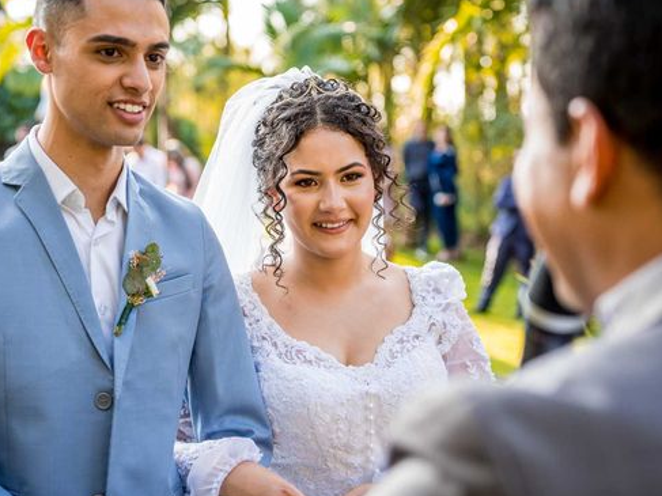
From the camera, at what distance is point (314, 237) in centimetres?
319

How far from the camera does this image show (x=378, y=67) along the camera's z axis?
19.8 m

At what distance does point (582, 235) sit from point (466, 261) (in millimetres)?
16353

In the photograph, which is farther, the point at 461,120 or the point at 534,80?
the point at 461,120

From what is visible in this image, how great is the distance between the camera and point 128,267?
2.46m

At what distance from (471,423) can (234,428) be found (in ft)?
5.80

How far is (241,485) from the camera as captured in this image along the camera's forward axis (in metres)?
2.54

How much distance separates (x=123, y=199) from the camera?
256cm

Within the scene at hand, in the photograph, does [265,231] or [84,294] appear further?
[265,231]

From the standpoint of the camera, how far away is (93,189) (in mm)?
2520

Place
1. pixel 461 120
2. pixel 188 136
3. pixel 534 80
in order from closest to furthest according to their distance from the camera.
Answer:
pixel 534 80 → pixel 461 120 → pixel 188 136

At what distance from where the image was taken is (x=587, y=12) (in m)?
1.05

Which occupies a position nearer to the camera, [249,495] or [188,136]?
[249,495]

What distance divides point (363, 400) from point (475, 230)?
1654cm

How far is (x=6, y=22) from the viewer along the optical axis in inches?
697

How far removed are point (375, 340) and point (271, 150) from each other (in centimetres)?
71

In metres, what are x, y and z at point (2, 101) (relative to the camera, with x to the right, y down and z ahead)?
(-9.59, -4.28, 29.06)

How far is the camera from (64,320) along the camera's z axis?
7.55 ft

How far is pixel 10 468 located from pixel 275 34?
19476 millimetres

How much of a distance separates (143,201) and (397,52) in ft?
56.3

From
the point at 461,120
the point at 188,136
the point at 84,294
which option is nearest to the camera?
the point at 84,294

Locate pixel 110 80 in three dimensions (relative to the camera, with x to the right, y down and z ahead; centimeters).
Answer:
(-55, -42, 248)

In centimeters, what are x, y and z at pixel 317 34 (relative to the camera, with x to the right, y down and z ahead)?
(-26, -415, 1944)
